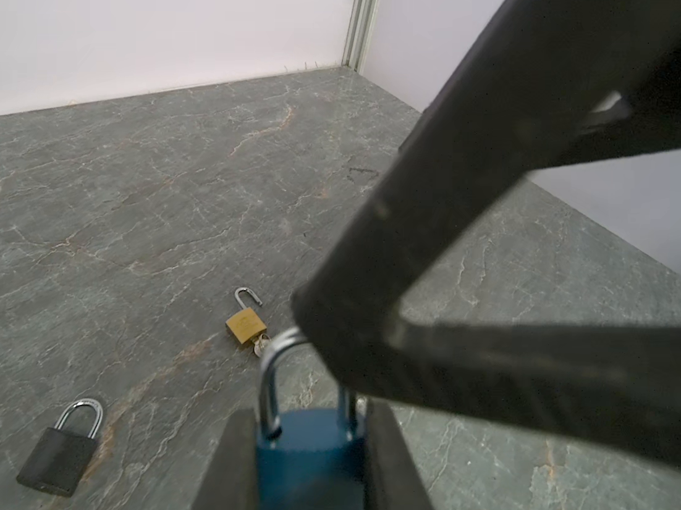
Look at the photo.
Split the photo with one vertical cut so the blue padlock at (308, 441) and the black padlock at (53, 470) land in different parts: is the blue padlock at (308, 441) in the left or right part? Right.
Which way, left or right in the camera's view, would the blue padlock at (308, 441) move if kicked on the side turned away from the black padlock at (53, 470)? Left.
